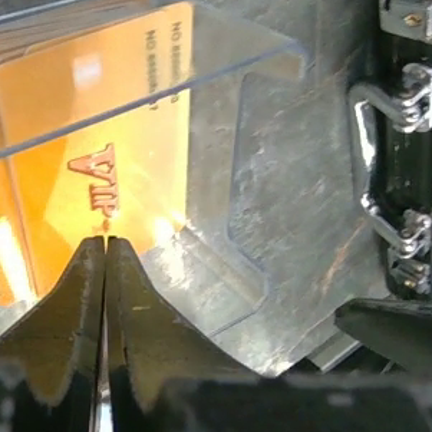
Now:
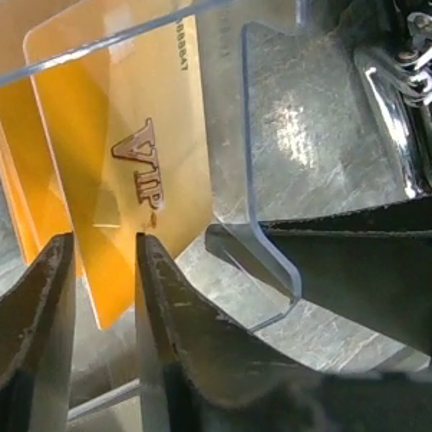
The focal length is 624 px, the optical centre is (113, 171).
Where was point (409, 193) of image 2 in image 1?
[364, 202]
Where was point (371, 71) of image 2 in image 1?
[360, 104]
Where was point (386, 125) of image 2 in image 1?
[361, 147]
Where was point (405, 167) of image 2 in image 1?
[366, 181]
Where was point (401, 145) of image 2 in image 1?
[367, 164]
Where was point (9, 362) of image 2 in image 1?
on the gripper
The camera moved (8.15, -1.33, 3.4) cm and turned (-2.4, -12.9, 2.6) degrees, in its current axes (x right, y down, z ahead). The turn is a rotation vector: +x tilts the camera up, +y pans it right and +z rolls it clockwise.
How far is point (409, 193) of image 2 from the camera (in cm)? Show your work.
In image 1: (364, 202)
Lens distortion: small
Without the rotation = (364, 202) rotated by (2.4, 12.9, -2.6) degrees = (547, 162)
Disparity in x = 547 − 409 = 138 px
Pixels from centre = 547 − 113 = 434 px
Depth = (focal length × move right − pixels from centre × move ahead) ÷ disparity = (624 × 8.15 − 434 × 3.4) ÷ 138 = (5085.6 − 1475.6) ÷ 138 = 3610 ÷ 138 = 26.2 cm
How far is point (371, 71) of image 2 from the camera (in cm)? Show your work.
In image 1: (360, 104)
Lens distortion: small
Without the rotation = (360, 104) rotated by (2.4, 12.9, -2.6) degrees = (539, 51)
Disparity in x = 539 − 371 = 168 px
Pixels from centre = 539 − 113 = 426 px
Depth = (focal length × move right − pixels from centre × move ahead) ÷ disparity = (624 × 8.15 − 426 × 3.4) ÷ 168 = (5085.6 − 1448.4) ÷ 168 = 3637.2 ÷ 168 = 21.6 cm
